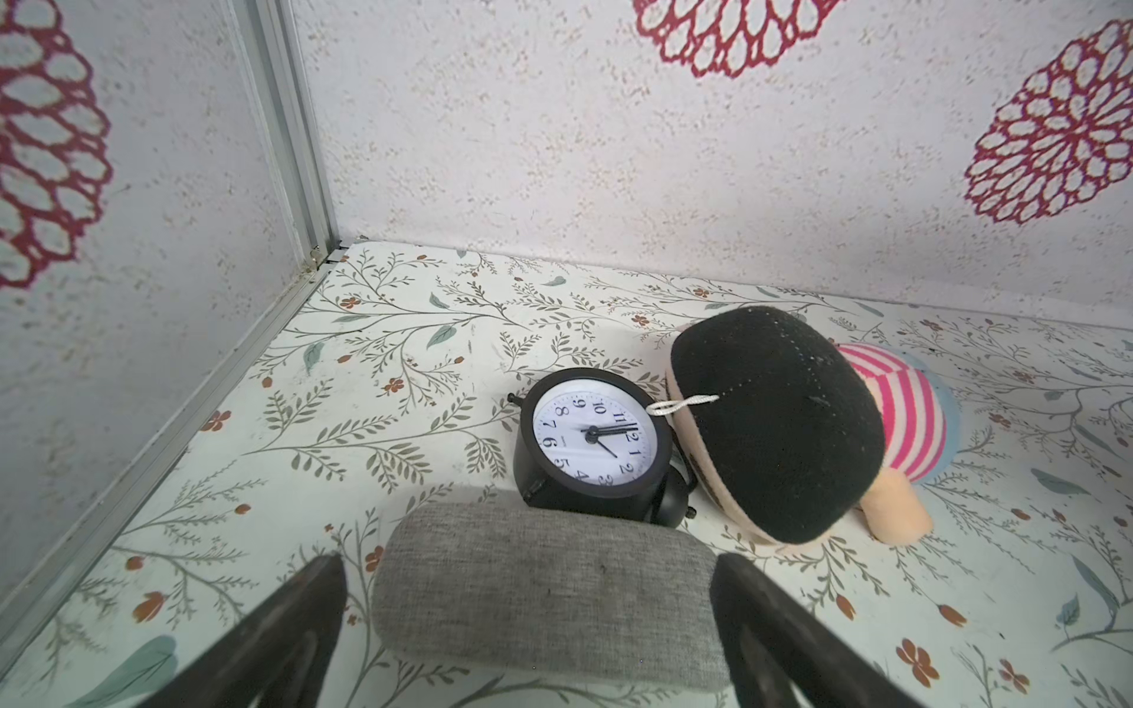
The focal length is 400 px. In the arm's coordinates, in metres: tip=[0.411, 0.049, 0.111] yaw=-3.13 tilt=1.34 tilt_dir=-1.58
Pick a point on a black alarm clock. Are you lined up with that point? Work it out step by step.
Black alarm clock: at (592, 446)
Spot straight below the gripper: (524, 675)
Offset right in the picture ≈ 0.034 m
Offset up in the picture ≈ 0.094 m
Picture right, in the arm's axes = (cos(yaw), sin(yaw)) = (cos(-3.13), sin(-3.13)) = (-1.000, -0.012)
Picture up, in the arm's axes = (-sin(yaw), cos(yaw)) = (0.012, -1.000)
Move = offset right × picture right + offset up × picture up = 0.034 × (-1.000, -0.012) + 0.094 × (0.012, -1.000) = (-0.033, -0.094) m
Goal = tip + move = (0.411, 0.049) + (-0.033, -0.094) = (0.378, -0.045) m
Length of the move = √((-0.033)² + (-0.094)²) = 0.100 m
Lined up (within 0.02 m)? 0.100 ≥ 0.02, so no
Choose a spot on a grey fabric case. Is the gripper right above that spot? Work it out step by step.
Grey fabric case: at (572, 596)
Spot straight below the gripper: (524, 675)
Offset right in the picture ≈ 0.019 m
Offset up in the picture ≈ 0.024 m
Picture right, in the arm's axes = (cos(yaw), sin(yaw)) = (cos(-3.13), sin(-3.13)) = (-1.000, -0.012)
Picture up, in the arm's axes = (-sin(yaw), cos(yaw)) = (0.012, -1.000)
Move = offset right × picture right + offset up × picture up = 0.019 × (-1.000, -0.012) + 0.024 × (0.012, -1.000) = (-0.019, -0.024) m
Goal = tip + move = (0.411, 0.049) + (-0.019, -0.024) = (0.392, 0.025) m
Length of the move = √((-0.019)² + (-0.024)²) = 0.031 m
Lined up (within 0.02 m)? 0.031 ≥ 0.02, so no
